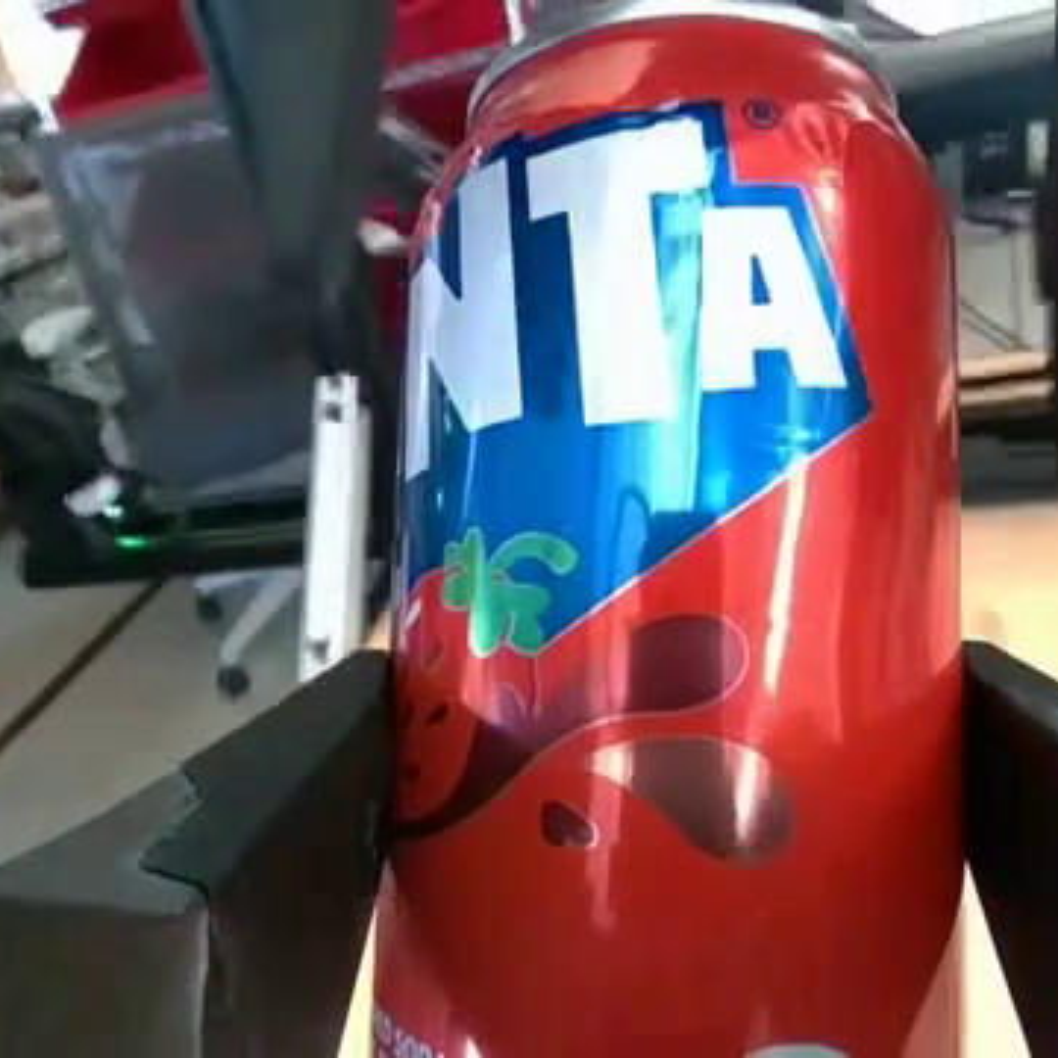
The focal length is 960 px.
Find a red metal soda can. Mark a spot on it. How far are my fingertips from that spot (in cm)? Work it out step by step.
Where the fingertips would meet: pixel (646, 699), depth ≈ 10.9 cm
Red metal soda can: pixel (671, 891), depth ≈ 7.8 cm
Ahead = object depth − fingertip depth = 7.8 − 10.9 = -3.1 cm
Right of the fingertips ≈ -0.1 cm
Down from the fingertips ≈ 1.1 cm
Distance = √(ahead² + right² + down²) = √((-3.1)² + (-0.1)² + 1.1²) = 3.3 cm
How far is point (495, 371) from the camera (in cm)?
8.9
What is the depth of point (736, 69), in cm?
8.8
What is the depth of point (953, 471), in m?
0.09
